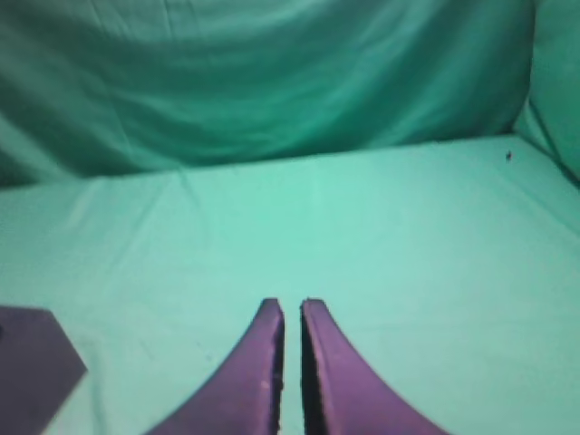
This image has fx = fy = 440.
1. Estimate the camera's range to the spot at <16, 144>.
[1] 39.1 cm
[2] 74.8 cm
[2] 74.8 cm
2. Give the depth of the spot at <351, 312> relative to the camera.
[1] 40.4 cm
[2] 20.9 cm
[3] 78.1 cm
[1] 40.4 cm
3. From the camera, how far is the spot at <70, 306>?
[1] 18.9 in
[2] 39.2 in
[1] 18.9 in
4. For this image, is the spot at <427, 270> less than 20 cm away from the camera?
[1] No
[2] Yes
[1] No
